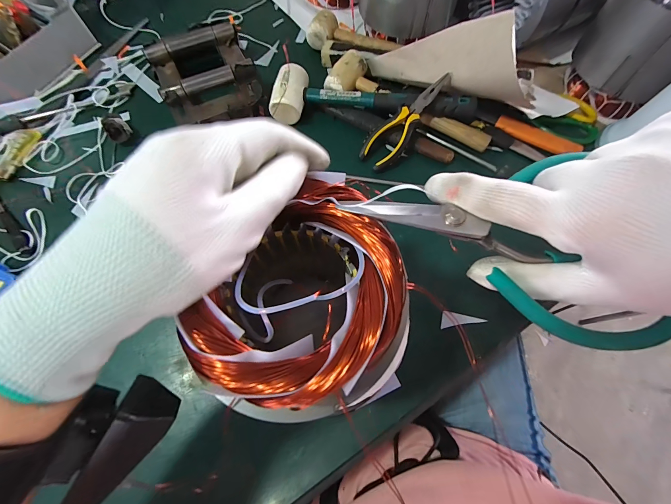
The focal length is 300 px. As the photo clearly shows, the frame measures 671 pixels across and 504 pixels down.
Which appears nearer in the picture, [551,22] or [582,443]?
[551,22]

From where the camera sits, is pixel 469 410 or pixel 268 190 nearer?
pixel 268 190

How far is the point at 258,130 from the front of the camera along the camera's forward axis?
154 millimetres

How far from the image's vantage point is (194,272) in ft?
0.436

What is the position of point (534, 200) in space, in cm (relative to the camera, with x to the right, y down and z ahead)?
(9.1, -2.4, 13.6)

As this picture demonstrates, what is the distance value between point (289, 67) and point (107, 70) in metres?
0.324

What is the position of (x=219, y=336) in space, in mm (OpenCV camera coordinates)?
(-64, 46, 162)

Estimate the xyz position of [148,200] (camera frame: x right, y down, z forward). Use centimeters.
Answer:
(-8.0, -2.2, 12.7)

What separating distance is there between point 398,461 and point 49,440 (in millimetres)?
378

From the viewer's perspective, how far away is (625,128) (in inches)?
16.55

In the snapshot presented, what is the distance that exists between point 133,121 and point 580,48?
0.701m

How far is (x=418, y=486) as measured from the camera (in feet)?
1.054

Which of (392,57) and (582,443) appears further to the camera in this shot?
(582,443)

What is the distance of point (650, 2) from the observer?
366 mm

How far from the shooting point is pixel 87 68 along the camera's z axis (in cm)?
49.7

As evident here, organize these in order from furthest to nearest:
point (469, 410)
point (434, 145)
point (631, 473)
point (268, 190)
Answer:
1. point (631, 473)
2. point (469, 410)
3. point (434, 145)
4. point (268, 190)

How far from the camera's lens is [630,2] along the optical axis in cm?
38.4

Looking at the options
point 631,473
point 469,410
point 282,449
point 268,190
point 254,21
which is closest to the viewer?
point 268,190

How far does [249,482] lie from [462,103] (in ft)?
1.698

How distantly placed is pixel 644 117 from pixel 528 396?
43.5 centimetres

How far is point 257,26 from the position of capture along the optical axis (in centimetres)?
54.8

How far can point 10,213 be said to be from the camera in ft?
1.304

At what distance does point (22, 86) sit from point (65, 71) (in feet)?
0.216
